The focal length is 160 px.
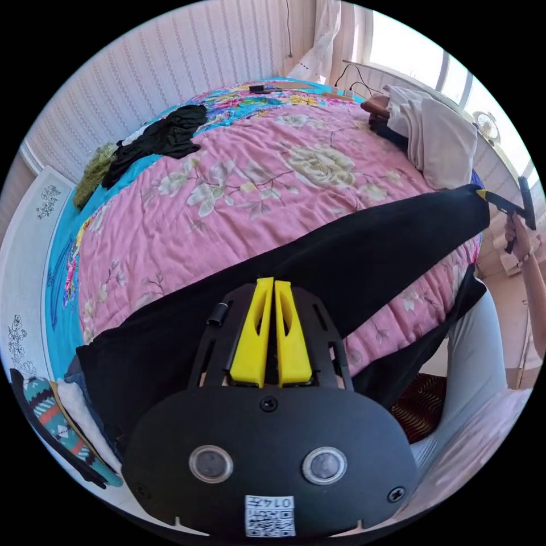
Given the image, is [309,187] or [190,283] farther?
[309,187]

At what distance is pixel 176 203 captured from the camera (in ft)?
1.279

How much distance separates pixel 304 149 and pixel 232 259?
0.451 metres

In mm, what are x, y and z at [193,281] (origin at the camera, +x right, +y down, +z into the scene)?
(-175, 7, 318)

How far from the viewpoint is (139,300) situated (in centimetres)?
30.8

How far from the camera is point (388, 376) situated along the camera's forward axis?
231 mm

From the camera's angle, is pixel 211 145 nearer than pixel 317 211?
No

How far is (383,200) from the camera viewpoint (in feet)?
1.181

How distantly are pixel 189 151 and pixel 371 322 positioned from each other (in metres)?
0.831

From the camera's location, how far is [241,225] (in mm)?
360

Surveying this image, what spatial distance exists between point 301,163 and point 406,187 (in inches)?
14.28

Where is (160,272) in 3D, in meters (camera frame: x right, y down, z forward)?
(-0.274, -0.014, 0.325)

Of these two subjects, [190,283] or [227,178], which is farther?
[227,178]

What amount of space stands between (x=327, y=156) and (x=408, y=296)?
0.485m

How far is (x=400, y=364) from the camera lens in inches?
9.18

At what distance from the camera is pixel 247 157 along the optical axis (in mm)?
430

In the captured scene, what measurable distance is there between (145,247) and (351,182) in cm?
61.1

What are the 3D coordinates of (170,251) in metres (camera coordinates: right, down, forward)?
(-0.258, -0.066, 0.342)

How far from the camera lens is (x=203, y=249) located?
0.341 m

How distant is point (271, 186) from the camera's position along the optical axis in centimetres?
40.2

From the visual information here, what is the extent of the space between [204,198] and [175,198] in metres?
0.110
